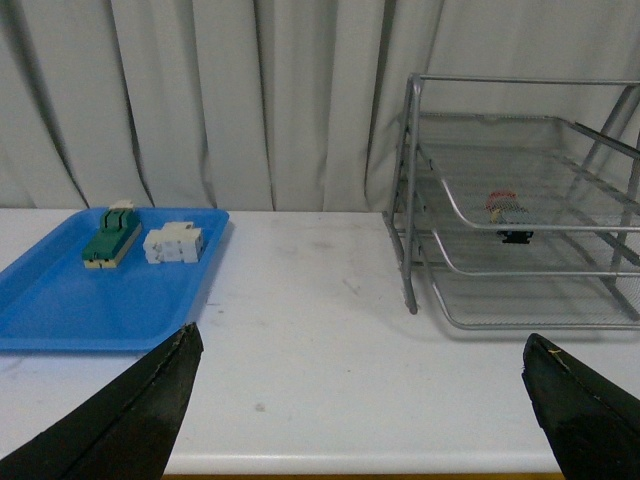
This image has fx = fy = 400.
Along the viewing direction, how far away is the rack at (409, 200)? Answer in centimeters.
The rack at (409, 200) sits about 51.1 cm away.
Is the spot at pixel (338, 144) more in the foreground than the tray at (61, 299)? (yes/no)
no
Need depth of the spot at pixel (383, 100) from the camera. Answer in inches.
Estimated at 24.6 in.
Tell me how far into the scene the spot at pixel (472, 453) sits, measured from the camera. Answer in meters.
About 0.348 m from the camera.
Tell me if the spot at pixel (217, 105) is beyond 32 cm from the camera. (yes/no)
yes
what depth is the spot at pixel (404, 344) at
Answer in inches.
About 18.1 in.
